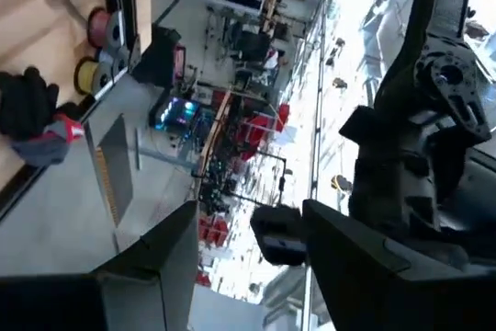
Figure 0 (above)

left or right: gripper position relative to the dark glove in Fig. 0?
right
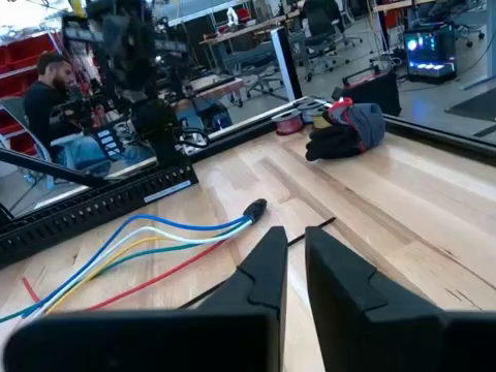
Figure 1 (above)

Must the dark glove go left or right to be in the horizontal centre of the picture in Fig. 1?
left
